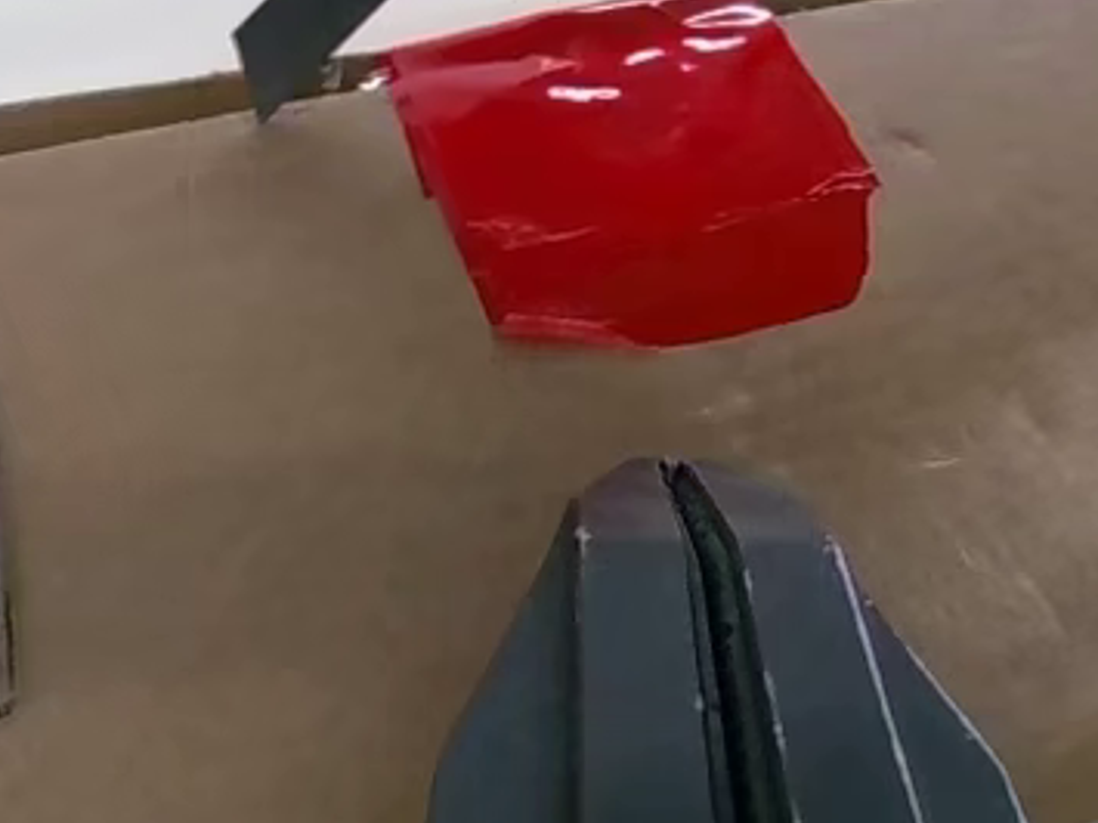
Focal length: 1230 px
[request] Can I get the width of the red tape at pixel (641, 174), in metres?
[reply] 0.045 metres
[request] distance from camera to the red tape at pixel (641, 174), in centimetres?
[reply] 12.9 centimetres
